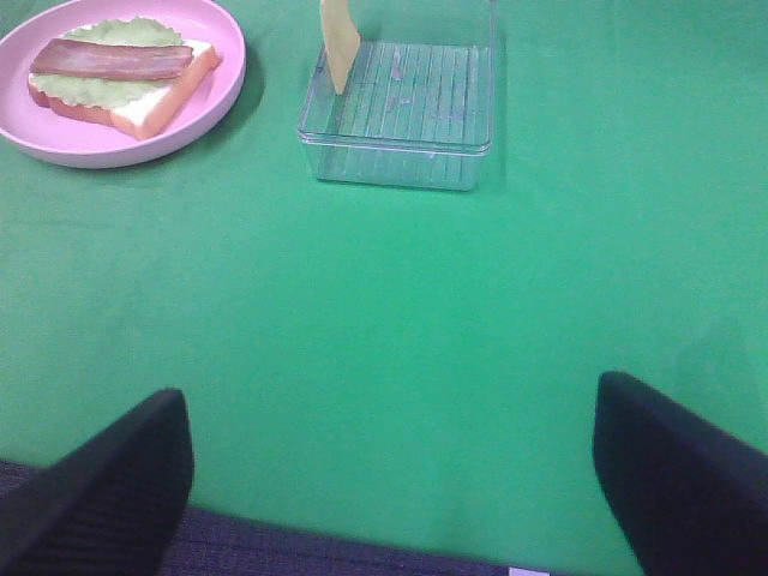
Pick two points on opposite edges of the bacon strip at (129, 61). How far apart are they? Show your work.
Actual size ≈ 12.5 cm
Edges: (37, 56), (188, 65)
Apparent size = sqrt((188 - 37)^2 + (65 - 56)^2) = 151 px
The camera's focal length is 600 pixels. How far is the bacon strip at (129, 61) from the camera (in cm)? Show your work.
Depth = focal length * actual size / apparent size = 600 * 12.5 / 151 = 49.7 cm
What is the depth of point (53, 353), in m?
0.370
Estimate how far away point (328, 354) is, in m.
0.366
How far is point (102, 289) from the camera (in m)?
0.396
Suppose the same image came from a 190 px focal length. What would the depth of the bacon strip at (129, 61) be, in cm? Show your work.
Depth = focal length * actual size / apparent size = 190 * 12.5 / 151 = 15.7 cm
